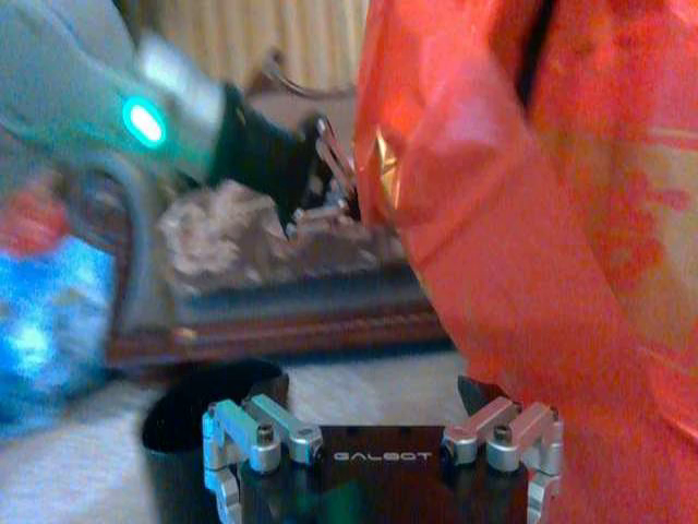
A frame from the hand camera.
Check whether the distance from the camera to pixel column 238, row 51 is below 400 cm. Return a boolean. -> true
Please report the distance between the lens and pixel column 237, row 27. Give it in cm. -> around 236.2 cm
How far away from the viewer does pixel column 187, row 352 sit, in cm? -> around 107.0 cm
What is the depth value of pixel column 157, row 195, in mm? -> around 1056 mm
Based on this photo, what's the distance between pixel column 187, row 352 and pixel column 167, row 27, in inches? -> around 81.7 in
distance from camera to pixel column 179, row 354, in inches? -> around 42.3 in
